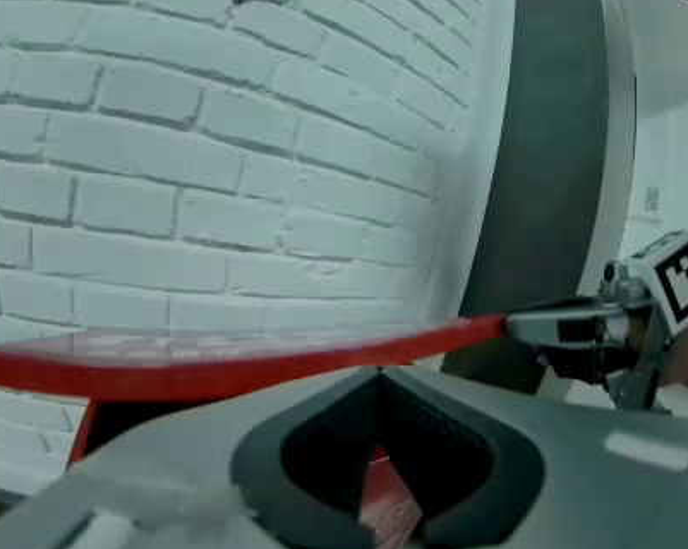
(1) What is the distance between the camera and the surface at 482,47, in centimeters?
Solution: about 34.1 centimeters
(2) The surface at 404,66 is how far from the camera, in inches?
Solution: about 12.0 inches
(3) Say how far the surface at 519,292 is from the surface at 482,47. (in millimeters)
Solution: about 475 millimeters
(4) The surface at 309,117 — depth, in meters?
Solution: about 0.284 meters
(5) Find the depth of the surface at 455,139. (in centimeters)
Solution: about 39.0 centimeters
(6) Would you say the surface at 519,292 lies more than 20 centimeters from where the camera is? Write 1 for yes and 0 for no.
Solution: 1
